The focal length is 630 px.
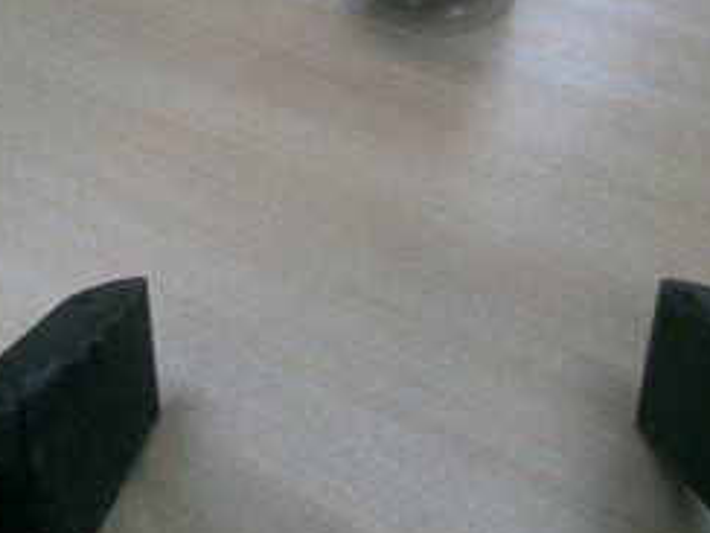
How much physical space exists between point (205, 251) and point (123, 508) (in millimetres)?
48

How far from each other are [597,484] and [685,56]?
113 millimetres

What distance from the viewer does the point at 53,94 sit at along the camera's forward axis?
0.479 ft

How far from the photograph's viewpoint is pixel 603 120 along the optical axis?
0.473 ft

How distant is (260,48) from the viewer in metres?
0.157

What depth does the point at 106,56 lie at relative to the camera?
0.504 ft

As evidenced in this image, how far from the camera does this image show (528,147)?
0.139 meters

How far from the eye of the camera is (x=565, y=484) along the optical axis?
0.099 m

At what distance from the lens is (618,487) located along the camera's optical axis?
0.324ft

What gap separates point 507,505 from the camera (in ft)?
0.319

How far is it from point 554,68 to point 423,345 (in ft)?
0.272

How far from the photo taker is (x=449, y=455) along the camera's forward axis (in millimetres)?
101

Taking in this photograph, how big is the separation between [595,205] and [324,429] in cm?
7.2

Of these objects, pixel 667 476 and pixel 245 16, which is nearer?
pixel 667 476

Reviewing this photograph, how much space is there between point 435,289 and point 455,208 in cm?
2.0

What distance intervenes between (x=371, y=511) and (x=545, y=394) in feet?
0.116

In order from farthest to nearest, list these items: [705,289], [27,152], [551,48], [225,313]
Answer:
[551,48] > [27,152] > [225,313] > [705,289]

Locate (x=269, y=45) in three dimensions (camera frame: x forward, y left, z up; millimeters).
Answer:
(157, 21, 55)

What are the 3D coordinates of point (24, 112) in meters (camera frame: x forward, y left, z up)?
(0.142, 0.076, 0.035)

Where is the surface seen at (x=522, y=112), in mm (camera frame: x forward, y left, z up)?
(145, -38, 35)

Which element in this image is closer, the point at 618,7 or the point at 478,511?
the point at 478,511

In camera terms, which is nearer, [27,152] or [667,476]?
[667,476]

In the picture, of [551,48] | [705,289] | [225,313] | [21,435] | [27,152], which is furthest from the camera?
[551,48]
